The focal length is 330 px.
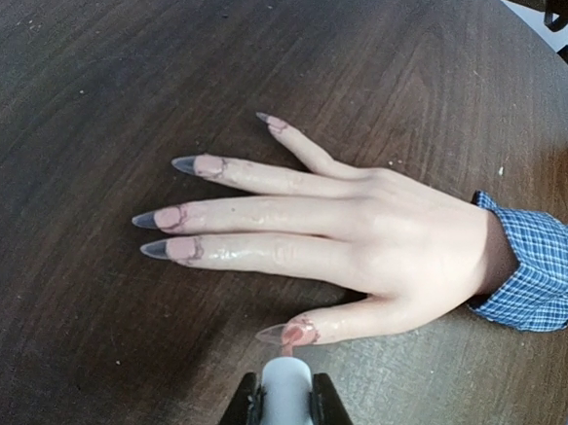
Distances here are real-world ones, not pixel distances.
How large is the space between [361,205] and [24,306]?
0.175m

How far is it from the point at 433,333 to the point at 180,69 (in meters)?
0.220

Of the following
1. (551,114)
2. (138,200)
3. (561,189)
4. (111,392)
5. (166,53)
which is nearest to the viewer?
(111,392)

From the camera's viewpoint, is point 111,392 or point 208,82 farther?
point 208,82

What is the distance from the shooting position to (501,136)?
0.790 feet

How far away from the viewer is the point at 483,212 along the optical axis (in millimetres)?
165

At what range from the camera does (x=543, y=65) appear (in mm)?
328

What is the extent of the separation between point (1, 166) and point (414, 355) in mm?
261

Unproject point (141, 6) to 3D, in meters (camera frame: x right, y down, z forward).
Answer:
(-0.104, -0.153, 0.194)

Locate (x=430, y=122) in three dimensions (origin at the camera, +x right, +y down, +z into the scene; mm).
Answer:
(108, -67, 220)

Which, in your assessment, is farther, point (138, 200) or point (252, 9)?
point (252, 9)

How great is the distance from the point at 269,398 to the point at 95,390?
0.341 feet

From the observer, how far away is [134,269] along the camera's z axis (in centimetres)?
14.4

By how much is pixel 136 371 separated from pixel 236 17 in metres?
0.232

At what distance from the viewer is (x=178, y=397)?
0.430 ft

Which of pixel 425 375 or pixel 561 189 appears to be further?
pixel 561 189

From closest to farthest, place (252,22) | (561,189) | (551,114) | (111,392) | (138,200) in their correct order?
1. (111,392)
2. (138,200)
3. (252,22)
4. (561,189)
5. (551,114)

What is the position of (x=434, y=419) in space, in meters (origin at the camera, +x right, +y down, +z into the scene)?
(0.090, 0.123, 0.154)

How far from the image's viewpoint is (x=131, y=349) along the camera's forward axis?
133 millimetres

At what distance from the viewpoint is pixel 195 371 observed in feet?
0.450

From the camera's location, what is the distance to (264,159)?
0.178m

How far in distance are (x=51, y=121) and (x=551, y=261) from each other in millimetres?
298

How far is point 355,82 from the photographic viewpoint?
0.698ft
